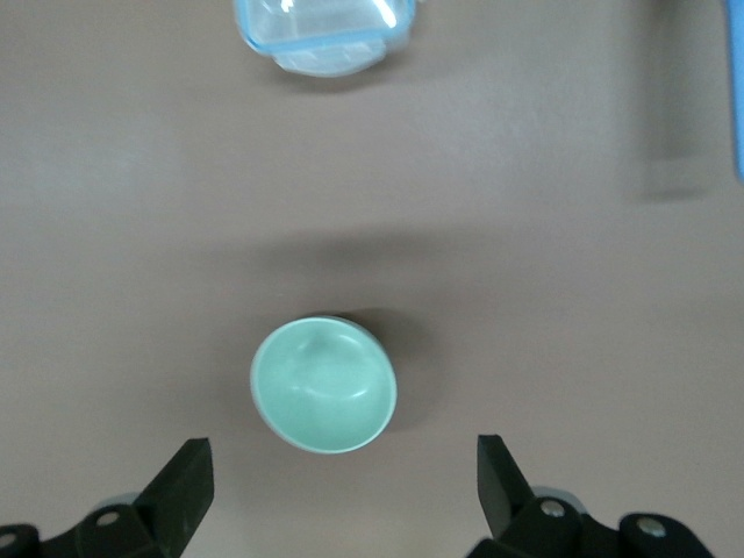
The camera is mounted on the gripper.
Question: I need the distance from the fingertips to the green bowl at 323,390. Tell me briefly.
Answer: Looks like 310 mm.

